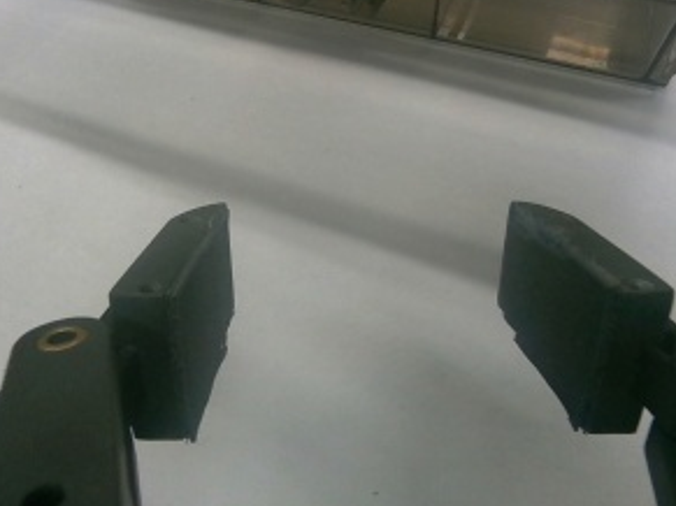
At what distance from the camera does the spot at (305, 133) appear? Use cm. 17.1
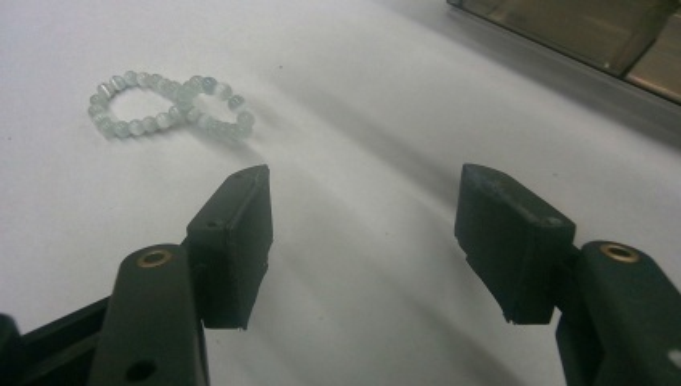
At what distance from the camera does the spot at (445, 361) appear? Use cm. 9.8
